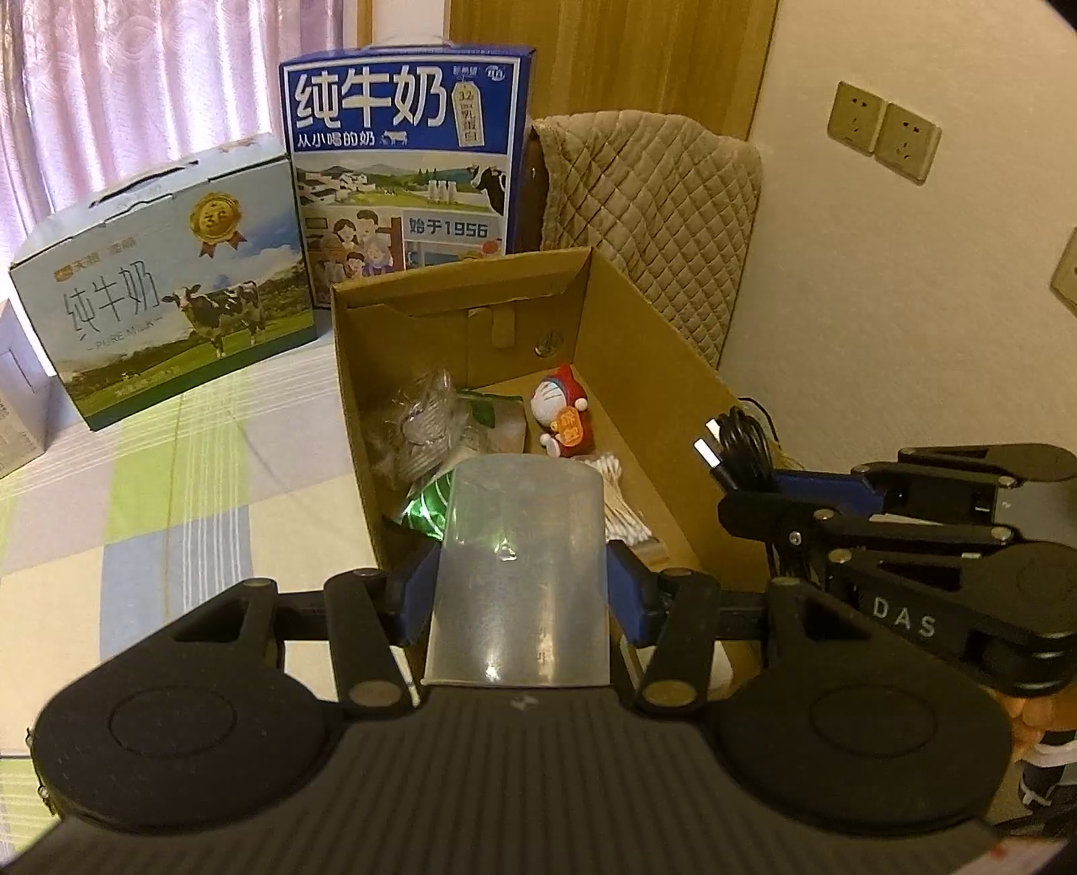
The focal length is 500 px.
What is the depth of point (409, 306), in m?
0.369
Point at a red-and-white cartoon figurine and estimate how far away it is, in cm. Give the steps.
Pixel: (559, 402)
Edge pixels: (536, 419), (587, 405)
Size in pixels = sqrt((587 - 536)**2 + (419 - 405)**2) = 53 px
Real size ~ 4.4 cm
Depth = focal length * real size / size in pixels = 500 * 4.4 / 53 = 41.5 cm
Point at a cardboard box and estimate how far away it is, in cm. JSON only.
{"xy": [169, 281], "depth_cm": 34.8}
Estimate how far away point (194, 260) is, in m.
0.351
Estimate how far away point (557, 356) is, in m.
0.472
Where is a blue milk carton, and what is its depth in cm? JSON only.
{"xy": [405, 141], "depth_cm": 38.3}
